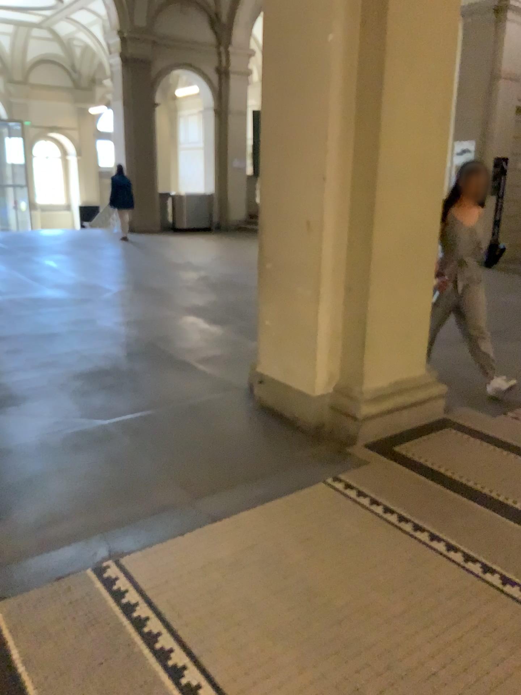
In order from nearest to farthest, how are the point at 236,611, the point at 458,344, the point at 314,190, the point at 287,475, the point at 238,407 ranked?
the point at 236,611 → the point at 287,475 → the point at 314,190 → the point at 238,407 → the point at 458,344

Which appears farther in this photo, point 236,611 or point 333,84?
point 333,84

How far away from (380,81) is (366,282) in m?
1.00

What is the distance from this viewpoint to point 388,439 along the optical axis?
3219 millimetres

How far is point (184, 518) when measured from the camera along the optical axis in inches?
96.1

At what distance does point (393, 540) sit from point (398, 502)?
296 millimetres

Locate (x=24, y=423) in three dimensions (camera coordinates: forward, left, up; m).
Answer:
(3.38, 1.37, -0.45)

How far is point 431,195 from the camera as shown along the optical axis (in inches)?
126

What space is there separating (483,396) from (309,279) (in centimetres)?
156

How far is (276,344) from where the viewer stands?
138 inches

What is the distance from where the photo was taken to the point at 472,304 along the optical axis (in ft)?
13.0

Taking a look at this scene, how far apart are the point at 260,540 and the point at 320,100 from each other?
2.11 meters

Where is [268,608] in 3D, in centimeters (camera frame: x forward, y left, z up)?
(192, -2, -87)

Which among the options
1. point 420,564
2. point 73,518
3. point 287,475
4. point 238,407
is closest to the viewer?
point 420,564

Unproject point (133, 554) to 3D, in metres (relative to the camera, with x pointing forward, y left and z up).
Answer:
(2.19, 0.48, -0.78)

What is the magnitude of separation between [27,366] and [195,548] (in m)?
2.65

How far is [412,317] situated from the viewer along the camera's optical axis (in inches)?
131

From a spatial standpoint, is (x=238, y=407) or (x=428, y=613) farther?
(x=238, y=407)

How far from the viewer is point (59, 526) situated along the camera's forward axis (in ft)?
7.80

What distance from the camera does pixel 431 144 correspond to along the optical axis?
308cm

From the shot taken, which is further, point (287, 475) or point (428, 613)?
point (287, 475)

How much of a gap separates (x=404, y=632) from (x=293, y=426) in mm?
1672

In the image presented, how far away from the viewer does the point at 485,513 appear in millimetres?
2506
